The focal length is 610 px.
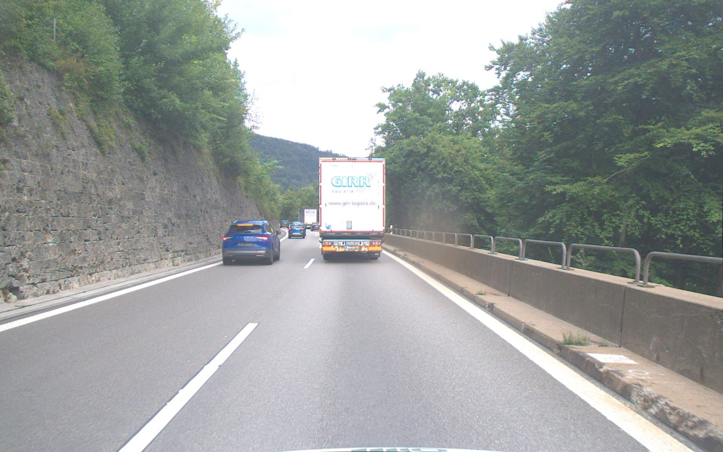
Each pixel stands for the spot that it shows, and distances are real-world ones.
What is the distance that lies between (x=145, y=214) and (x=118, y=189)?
2061mm

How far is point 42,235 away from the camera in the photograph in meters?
12.5

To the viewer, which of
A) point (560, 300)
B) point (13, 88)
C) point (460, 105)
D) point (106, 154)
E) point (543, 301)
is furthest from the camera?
point (460, 105)

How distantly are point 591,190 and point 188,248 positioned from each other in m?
17.0

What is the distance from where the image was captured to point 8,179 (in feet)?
38.1

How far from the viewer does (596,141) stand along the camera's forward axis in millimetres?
29517

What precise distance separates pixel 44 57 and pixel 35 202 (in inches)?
147

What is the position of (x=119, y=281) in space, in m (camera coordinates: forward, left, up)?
(15.54, 6.33, -1.44)

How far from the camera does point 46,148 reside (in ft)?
43.3

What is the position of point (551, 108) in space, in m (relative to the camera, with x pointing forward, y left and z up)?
(26.82, -8.13, 4.80)

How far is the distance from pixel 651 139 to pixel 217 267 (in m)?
20.6

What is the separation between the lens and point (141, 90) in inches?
856

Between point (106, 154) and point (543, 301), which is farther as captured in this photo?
point (106, 154)

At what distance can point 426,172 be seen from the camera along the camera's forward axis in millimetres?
55498

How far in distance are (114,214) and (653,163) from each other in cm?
2210

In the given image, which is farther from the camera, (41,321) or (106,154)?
(106,154)

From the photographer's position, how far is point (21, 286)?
11179 millimetres

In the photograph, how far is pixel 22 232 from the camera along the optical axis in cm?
1172

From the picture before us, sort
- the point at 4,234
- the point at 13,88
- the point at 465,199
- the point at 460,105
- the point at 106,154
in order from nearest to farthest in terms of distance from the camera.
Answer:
the point at 4,234 → the point at 13,88 → the point at 106,154 → the point at 465,199 → the point at 460,105

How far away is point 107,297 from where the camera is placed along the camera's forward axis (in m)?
12.5

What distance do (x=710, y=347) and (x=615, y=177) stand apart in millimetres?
23192

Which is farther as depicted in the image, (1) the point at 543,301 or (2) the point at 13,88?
(2) the point at 13,88

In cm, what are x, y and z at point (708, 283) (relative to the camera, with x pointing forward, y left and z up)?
(3453, -1935, -330)
